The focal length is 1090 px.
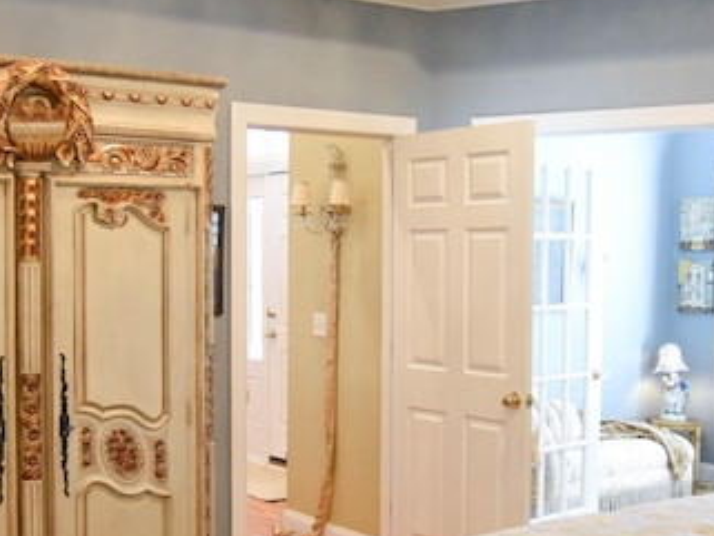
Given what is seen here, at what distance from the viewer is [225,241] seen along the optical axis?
4.37m

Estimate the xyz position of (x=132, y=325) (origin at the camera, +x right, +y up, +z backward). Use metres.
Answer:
(-0.70, -0.18, -3.38)

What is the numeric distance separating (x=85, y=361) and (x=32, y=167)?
1.98ft

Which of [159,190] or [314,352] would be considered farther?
[314,352]

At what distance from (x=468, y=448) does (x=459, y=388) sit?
254 millimetres

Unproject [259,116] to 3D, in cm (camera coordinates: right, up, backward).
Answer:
(-40, 61, -443)

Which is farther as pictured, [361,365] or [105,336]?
[361,365]

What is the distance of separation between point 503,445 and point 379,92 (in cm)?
162

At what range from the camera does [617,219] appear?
7.31 m

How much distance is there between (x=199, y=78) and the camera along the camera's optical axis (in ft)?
11.5

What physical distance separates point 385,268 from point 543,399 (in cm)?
93

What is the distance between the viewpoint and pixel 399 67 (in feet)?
16.1

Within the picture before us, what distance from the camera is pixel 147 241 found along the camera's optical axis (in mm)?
3409

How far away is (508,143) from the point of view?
14.6 feet

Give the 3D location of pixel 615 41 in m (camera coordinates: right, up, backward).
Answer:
(1.06, 0.93, -4.62)

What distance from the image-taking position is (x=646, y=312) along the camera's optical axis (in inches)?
291

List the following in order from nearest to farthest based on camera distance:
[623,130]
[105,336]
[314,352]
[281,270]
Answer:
1. [105,336]
2. [623,130]
3. [314,352]
4. [281,270]

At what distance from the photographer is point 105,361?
3328 mm

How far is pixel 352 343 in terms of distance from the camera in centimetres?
533

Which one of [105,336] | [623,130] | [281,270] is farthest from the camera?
[281,270]

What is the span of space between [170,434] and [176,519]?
0.28m

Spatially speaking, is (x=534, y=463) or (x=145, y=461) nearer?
(x=145, y=461)

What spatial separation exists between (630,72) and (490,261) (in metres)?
0.97
